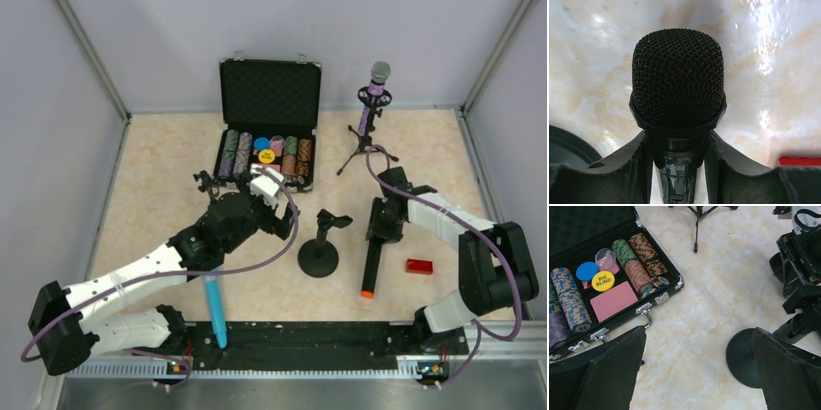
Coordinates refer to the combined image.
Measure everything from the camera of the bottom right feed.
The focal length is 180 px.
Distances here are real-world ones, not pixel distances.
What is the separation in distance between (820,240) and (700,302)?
0.775ft

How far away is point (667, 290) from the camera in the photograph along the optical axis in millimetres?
376

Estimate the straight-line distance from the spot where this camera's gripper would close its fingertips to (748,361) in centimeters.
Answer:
21.8

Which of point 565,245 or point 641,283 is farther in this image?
point 565,245

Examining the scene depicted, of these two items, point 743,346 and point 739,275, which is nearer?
point 743,346

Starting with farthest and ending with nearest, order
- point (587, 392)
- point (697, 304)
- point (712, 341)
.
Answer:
point (697, 304) → point (712, 341) → point (587, 392)

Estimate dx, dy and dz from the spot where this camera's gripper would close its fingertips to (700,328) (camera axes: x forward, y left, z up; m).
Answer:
(0.227, -0.022, -0.024)

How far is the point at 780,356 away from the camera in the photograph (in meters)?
0.09

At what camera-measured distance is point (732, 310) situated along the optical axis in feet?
1.26

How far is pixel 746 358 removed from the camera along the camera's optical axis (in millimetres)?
326

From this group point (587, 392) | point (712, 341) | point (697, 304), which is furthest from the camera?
point (697, 304)

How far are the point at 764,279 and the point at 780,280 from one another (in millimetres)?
35

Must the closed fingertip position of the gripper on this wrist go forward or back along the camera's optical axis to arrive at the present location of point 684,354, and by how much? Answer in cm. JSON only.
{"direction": "forward", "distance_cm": 20.8}

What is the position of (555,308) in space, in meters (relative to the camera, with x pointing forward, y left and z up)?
(0.381, 0.257, -0.002)

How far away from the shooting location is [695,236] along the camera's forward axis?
0.48m

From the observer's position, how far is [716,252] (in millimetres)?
453

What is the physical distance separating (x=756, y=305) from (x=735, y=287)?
0.206 ft

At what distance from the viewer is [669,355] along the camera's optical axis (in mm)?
360

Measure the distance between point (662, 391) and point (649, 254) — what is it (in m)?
0.28

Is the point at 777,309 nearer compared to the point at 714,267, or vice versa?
the point at 777,309

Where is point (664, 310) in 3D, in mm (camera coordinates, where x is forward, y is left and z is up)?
(400, 43, -6)

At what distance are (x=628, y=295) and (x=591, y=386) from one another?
334mm

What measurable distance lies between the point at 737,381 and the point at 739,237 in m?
0.35

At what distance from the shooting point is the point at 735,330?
0.37 metres

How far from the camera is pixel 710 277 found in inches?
16.68

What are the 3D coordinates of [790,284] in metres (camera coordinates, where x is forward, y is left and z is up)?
(0.339, -0.204, 0.045)

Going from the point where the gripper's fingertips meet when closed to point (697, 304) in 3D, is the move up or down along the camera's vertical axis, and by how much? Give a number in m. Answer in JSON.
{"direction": "up", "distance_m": 0.026}
